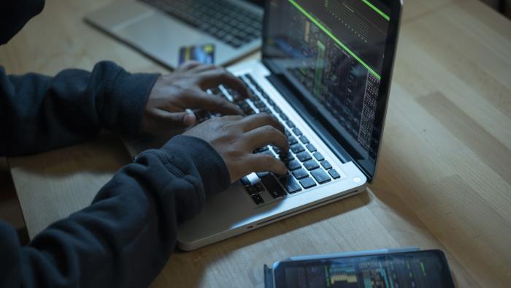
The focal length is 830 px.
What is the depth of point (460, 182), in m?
1.411
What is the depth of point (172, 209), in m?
1.264
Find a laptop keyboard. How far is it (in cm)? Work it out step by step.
Position in the image: (294, 159)
Endpoints: (223, 86), (309, 188)
Span in the image = sqrt((309 - 223)^2 + (188 - 86)^2) = 133 px
Physical span: about 22.7 cm
Distance from the camera = focal length * physical span / span in the image = 830 * 22.7 / 133 = 141.7 cm
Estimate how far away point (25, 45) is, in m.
1.734
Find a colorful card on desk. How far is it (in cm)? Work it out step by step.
Position in the image: (198, 53)
Endpoints: (179, 55), (214, 53)
Span in the image = sqrt((214 - 179)^2 + (55 - 53)^2) = 35 px
Physical span: about 7.2 cm
Distance from the camera = focal length * physical span / span in the image = 830 * 7.2 / 35 = 170.7 cm
